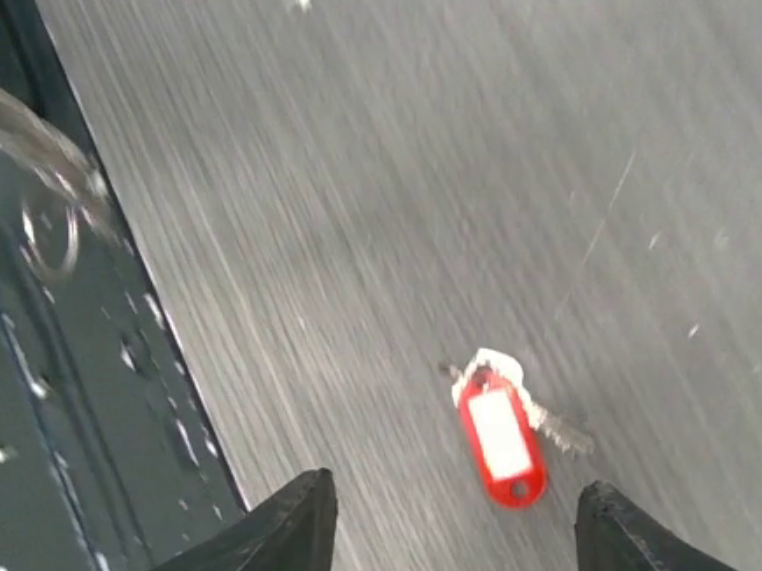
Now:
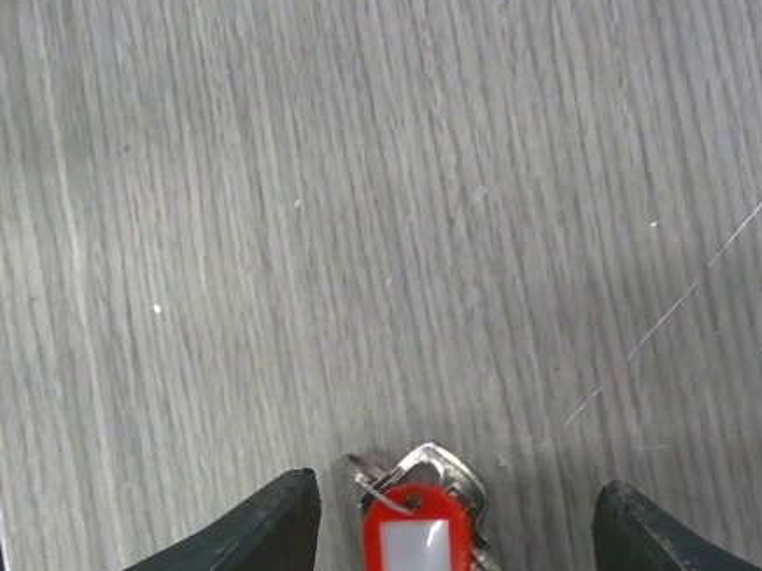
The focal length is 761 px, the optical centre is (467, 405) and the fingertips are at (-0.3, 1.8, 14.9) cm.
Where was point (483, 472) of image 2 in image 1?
[518, 356]
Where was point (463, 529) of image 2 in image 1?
[516, 393]
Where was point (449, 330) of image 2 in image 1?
[475, 284]
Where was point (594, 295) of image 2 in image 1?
[551, 242]
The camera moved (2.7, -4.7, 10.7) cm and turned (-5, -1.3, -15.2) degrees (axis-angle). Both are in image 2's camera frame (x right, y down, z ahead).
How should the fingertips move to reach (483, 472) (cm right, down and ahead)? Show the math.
In image 1: (518, 356)
Lens distortion: small
Corrected for the turn = (518, 356) rotated by (5, 1.3, 15.2) degrees = (556, 307)
Parallax in y = 307 - 472 = -165 px
Pixels from centre = 307 - 405 = -98 px
Depth = (focal length * move down - pixels from centre * move ahead) / parallax = (761 * (-4.7) - (-98) * 10.7) / (-165) = (-3576.7 - (-1048.6)) / (-165) = -2528.1 / (-165) = 15.3 cm
Right of the camera = (x - centre x) * depth / focal length = (483 - 467) * 15.3 / 761 = 0.3 cm
Down from the camera = (y - centre y) * depth / focal length = (472 - 405) * 15.3 / 761 = 1.3 cm
Offset = (right, down, depth) - fingertips = (0.3, 1.3, 15.3) - (-0.3, 1.8, 14.9) = (0.6, -0.5, 0.4) cm
Would closing now pinch that exact spot? maybe
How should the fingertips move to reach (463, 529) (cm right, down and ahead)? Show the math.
In image 1: (516, 393)
Lens distortion: small
Corrected for the turn = (516, 393) rotated by (5, 1.3, 15.2) degrees = (544, 343)
Parallax in y = 343 - 529 = -186 px
Pixels from centre = 343 - 405 = -62 px
Depth = (focal length * move down - pixels from centre * move ahead) / parallax = (761 * (-4.7) - (-62) * 10.7) / (-186) = (-3576.7 - (-663.4)) / (-186) = -2913.3 / (-186) = 15.7 cm
Right of the camera = (x - centre x) * depth / focal length = (463 - 467) * 15.7 / 761 = -0.1 cm
Down from the camera = (y - centre y) * depth / focal length = (529 - 405) * 15.7 / 761 = 2.6 cm
Offset = (right, down, depth) - fingertips = (-0.1, 2.6, 15.7) - (-0.3, 1.8, 14.9) = (0.2, 0.8, 0.8) cm
Would closing now pinch that exact spot? maybe
